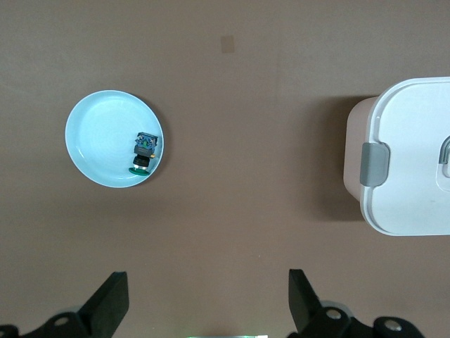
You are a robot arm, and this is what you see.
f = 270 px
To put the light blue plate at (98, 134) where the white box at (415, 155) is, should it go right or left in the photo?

Right

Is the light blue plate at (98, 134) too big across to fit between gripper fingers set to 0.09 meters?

Yes

